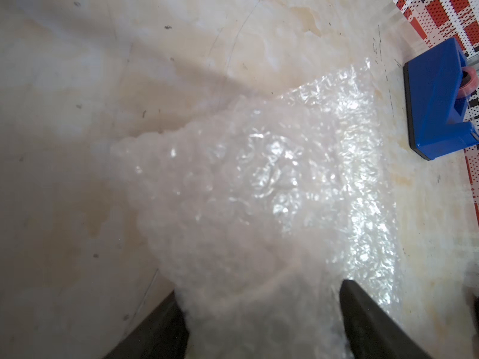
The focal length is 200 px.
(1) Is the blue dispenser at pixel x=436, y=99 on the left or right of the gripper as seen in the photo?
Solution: right
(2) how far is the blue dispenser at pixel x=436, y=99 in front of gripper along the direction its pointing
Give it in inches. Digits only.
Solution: 9.4
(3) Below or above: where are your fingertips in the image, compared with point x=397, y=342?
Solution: above
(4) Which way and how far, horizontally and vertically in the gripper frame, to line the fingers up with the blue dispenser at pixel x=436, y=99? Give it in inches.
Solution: right by 9.5 / up by 2.0
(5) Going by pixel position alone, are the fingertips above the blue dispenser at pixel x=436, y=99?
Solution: no
